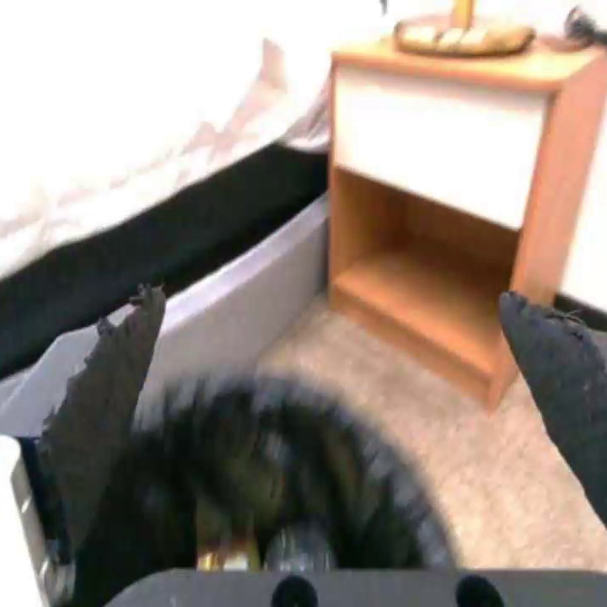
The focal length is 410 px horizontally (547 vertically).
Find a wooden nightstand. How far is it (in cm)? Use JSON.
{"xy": [460, 157], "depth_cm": 62.8}
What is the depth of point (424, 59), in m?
0.635
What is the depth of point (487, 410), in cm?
74.0
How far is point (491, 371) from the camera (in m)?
0.721
